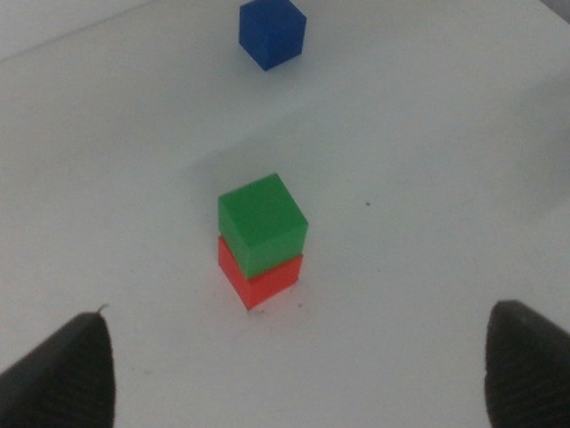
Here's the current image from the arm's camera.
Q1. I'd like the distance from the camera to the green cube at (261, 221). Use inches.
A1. 17.1 inches

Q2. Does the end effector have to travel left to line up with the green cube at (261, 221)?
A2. yes

